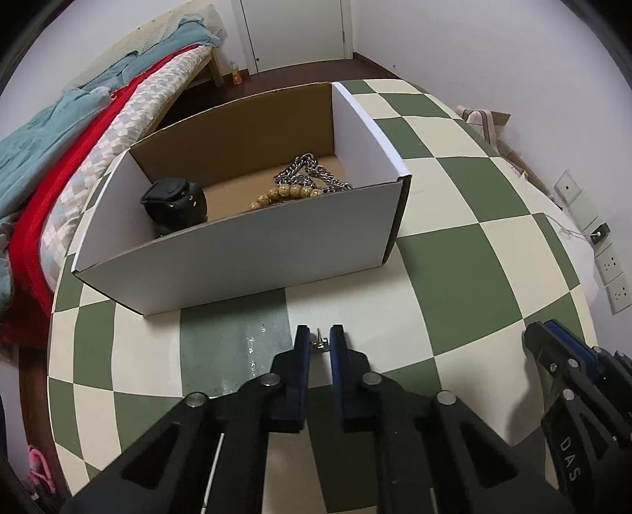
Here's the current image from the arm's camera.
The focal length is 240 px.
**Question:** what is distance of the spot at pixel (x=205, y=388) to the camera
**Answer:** 5 in

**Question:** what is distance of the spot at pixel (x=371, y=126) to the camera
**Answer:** 4 in

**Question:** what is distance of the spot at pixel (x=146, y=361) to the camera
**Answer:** 5 in

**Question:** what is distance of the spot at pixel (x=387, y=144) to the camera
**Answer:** 4 in

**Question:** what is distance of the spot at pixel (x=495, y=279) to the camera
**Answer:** 5 in

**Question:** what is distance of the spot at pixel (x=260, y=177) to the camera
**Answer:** 7 in

